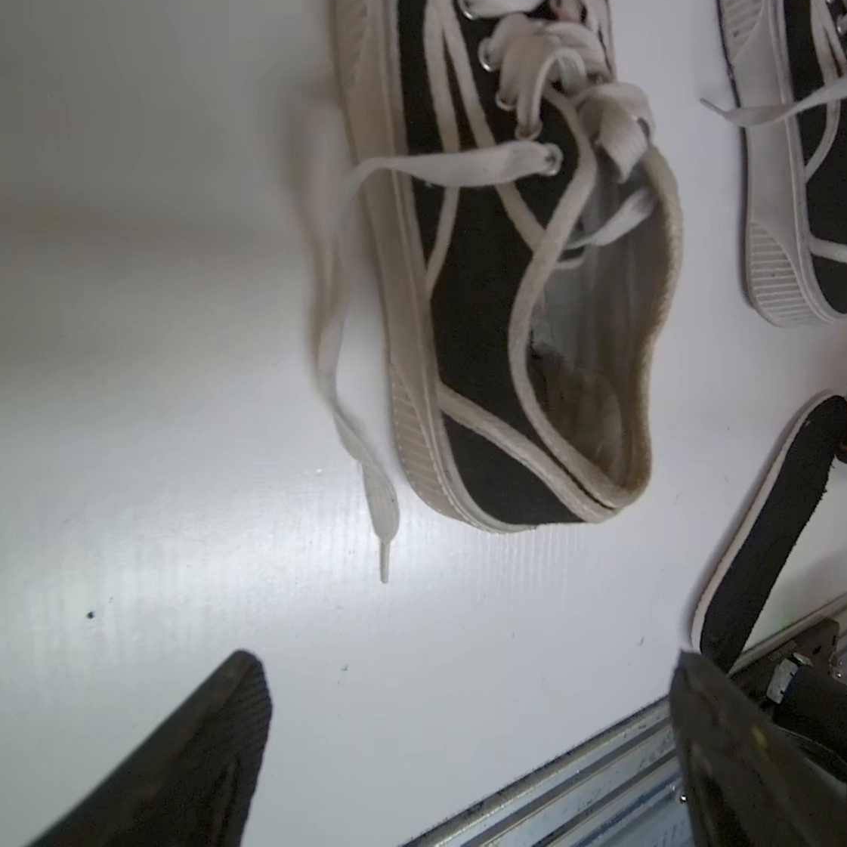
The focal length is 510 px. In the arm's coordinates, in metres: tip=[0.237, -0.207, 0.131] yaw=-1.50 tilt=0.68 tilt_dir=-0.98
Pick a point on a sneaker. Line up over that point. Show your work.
Sneaker: pixel (513, 187)
Where the gripper would land: (291, 496)
Offset right in the image ~ 0.047 m
Offset up in the image ~ 0.096 m
Image right, in the arm's axes = (cos(yaw), sin(yaw)) = (cos(-1.50), sin(-1.50)) = (0.071, -0.997)
Image up, in the arm's axes = (-sin(yaw), cos(yaw)) = (0.997, 0.071)
Move = offset right * image right + offset up * image up = 0.047 * (0.071, -0.997) + 0.096 * (0.997, 0.071) = (0.099, -0.040) m
New position = tip + move = (0.237, -0.207) + (0.099, -0.040) = (0.336, -0.247) m
Distance to move = sqrt(0.099**2 + (-0.040)**2) = 0.107 m
Lined up already (within 0.02 m)? 0.107 >= 0.02, so no
